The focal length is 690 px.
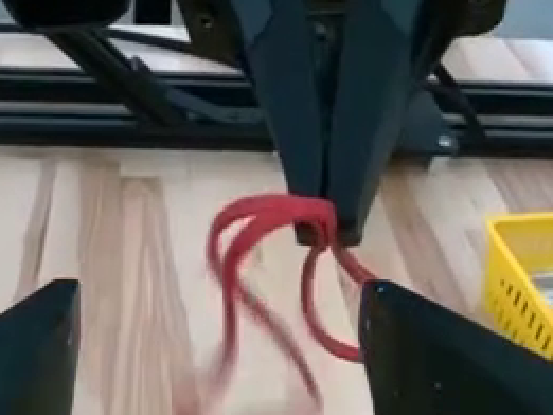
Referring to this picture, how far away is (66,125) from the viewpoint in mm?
469

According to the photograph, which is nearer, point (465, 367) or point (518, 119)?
point (465, 367)

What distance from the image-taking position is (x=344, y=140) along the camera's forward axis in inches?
4.87

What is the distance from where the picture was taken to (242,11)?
133 millimetres

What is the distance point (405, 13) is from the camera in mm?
129

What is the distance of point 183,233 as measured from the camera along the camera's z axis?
1.416 feet

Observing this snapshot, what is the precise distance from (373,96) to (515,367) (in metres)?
0.059

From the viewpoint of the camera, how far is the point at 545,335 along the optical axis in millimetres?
366

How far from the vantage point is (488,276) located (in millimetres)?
413

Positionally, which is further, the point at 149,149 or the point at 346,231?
the point at 149,149

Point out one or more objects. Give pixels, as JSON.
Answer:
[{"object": "red rubber band", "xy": [232, 276]}]

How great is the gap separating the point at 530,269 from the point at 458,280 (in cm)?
4.0

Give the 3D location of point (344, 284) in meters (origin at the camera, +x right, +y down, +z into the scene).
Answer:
(0.038, 0.046, 0.423)

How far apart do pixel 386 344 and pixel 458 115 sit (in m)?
0.458

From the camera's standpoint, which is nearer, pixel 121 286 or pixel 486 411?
pixel 486 411

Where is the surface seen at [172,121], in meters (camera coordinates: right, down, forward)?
(-0.074, -0.061, 0.480)

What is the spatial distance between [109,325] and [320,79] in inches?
10.81

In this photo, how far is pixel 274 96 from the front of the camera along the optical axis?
5.03 inches
